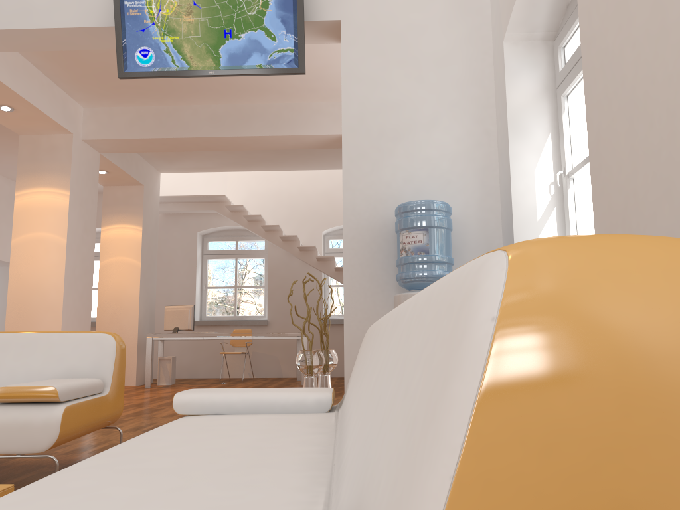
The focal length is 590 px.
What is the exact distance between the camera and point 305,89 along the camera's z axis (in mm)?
6580

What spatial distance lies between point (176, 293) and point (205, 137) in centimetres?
449

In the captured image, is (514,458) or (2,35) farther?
(2,35)

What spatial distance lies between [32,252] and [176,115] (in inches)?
88.2

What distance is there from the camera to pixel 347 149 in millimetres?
4272

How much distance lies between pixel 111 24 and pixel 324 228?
6526 mm

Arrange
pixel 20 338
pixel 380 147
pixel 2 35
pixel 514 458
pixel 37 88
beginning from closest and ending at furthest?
pixel 514 458 < pixel 20 338 < pixel 380 147 < pixel 2 35 < pixel 37 88

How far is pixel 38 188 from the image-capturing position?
6675mm

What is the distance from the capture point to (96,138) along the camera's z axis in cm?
695

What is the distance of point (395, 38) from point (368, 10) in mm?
304

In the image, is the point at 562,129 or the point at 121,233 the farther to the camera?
the point at 121,233

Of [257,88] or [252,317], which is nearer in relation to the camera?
[257,88]

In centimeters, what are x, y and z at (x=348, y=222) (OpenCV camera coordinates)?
(6, -23, 419)

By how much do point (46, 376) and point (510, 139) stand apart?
3103mm

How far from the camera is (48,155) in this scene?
22.1ft

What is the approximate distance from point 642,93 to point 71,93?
6228mm

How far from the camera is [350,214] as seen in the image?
4200mm

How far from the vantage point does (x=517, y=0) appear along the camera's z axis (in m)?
3.69

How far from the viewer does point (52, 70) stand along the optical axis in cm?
606

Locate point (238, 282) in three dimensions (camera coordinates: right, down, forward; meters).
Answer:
(-2.19, 0.60, 12.75)

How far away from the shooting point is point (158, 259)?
10742mm

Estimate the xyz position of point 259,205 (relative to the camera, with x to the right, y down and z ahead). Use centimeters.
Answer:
(-147, -91, 1082)

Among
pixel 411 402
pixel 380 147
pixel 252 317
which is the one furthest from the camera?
pixel 252 317
